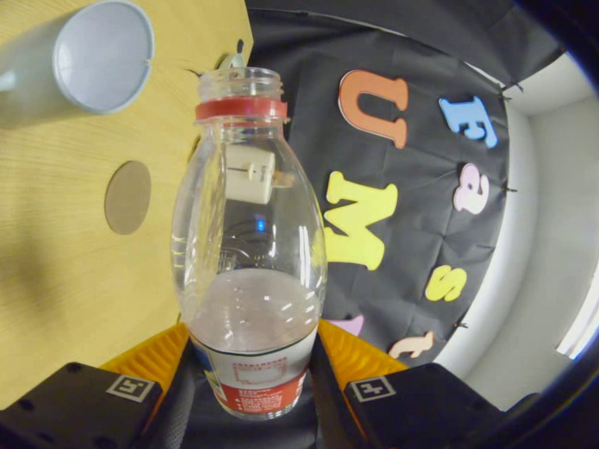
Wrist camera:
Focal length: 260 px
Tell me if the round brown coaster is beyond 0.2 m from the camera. yes
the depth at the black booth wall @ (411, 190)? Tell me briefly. The black booth wall @ (411, 190) sits about 0.967 m away.
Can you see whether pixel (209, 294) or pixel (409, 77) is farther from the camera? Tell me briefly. The farther one is pixel (409, 77).
